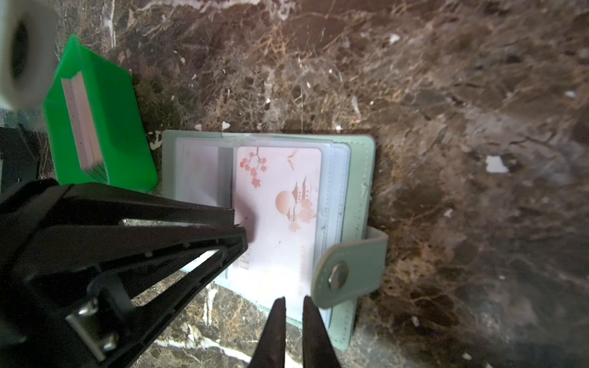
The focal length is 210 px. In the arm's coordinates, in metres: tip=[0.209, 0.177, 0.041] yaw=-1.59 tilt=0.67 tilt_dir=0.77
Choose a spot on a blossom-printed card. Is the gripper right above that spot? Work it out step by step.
Blossom-printed card: at (277, 197)
Spot straight below the gripper: (310, 288)
Offset right in the picture ≈ -0.020 m
Offset up in the picture ≈ 0.047 m
Picture right, in the arm's axes = (cos(yaw), sin(yaw)) = (cos(-1.59), sin(-1.59)) = (-0.019, -1.000)
Picture up, in the arm's axes = (-sin(yaw), cos(yaw)) = (1.000, -0.019)
Move = offset right × picture right + offset up × picture up = -0.020 × (-0.019, -1.000) + 0.047 × (1.000, -0.019) = (0.047, 0.019) m
New position = tip + move = (0.209, 0.177) + (0.047, 0.019) = (0.256, 0.196) m
Length of the move = √(0.047² + 0.019²) = 0.051 m
Lined up (within 0.02 m)? 0.051 ≥ 0.02, so no
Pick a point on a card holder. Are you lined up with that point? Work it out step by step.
Card holder: at (361, 178)
Spot straight below the gripper: (310, 288)
Offset right in the picture ≈ 0.027 m
Offset up in the picture ≈ 0.057 m
Picture right, in the arm's axes = (cos(yaw), sin(yaw)) = (cos(-1.59), sin(-1.59)) = (-0.019, -1.000)
Picture up, in the arm's axes = (-sin(yaw), cos(yaw)) = (1.000, -0.019)
Move = offset right × picture right + offset up × picture up = 0.027 × (-0.019, -1.000) + 0.057 × (1.000, -0.019) = (0.056, -0.028) m
New position = tip + move = (0.209, 0.177) + (0.056, -0.028) = (0.265, 0.149) m
Length of the move = √(0.056² + (-0.028)²) = 0.063 m
Lined up (within 0.02 m)? 0.063 ≥ 0.02, so no
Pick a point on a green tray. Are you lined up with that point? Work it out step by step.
Green tray: at (127, 133)
Spot straight below the gripper: (310, 288)
Offset right in the picture ≈ -0.163 m
Offset up in the picture ≈ 0.096 m
Picture right, in the arm's axes = (cos(yaw), sin(yaw)) = (cos(-1.59), sin(-1.59)) = (-0.019, -1.000)
Picture up, in the arm's axes = (-sin(yaw), cos(yaw)) = (1.000, -0.019)
Move = offset right × picture right + offset up × picture up = -0.163 × (-0.019, -1.000) + 0.096 × (1.000, -0.019) = (0.099, 0.161) m
New position = tip + move = (0.209, 0.177) + (0.099, 0.161) = (0.308, 0.338) m
Length of the move = √(0.099² + 0.161²) = 0.189 m
Lined up (within 0.02 m)? 0.189 ≥ 0.02, so no
